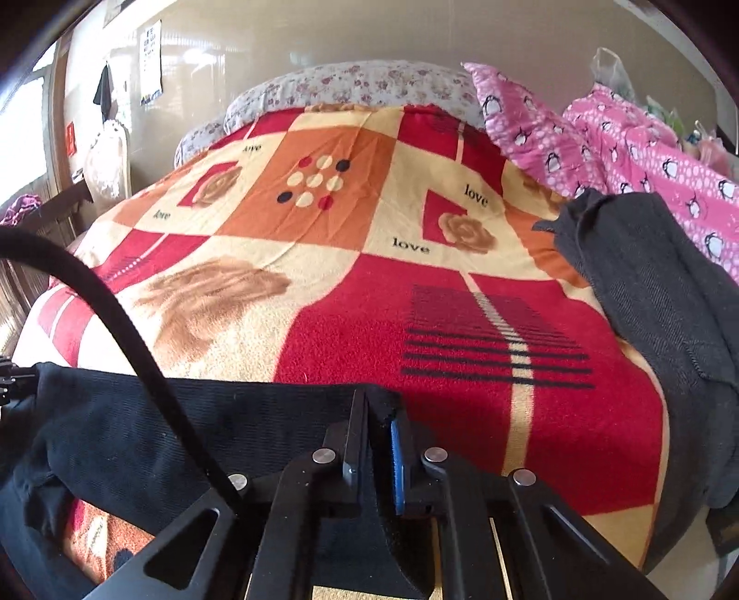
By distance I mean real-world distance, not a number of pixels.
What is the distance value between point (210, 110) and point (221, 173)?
0.775 meters

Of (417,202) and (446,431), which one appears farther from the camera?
(417,202)

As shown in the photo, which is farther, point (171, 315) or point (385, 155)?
point (385, 155)

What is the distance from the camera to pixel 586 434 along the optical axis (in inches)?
4.54

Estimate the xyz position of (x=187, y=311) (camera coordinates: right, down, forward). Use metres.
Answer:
(-0.141, -0.013, 0.185)

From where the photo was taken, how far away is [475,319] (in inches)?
7.20

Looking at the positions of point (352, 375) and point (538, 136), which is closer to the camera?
point (352, 375)

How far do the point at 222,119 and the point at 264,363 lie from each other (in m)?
0.964

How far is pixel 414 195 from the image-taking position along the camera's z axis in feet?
1.561

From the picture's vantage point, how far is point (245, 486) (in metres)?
0.062

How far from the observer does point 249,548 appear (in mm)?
50

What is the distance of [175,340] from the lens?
168mm

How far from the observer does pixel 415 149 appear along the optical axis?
19.52 inches

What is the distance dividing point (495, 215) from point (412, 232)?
0.223 metres

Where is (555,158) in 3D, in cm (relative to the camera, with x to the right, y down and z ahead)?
(46.6, -43.2, 51.5)

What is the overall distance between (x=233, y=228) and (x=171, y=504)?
0.411 m

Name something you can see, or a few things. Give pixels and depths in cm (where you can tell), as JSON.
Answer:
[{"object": "floral pillow", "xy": [351, 83], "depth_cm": 54.0}, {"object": "black cable", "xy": [116, 323]}, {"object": "dark grey garment", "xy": [656, 296]}]

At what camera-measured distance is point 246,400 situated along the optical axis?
134 mm
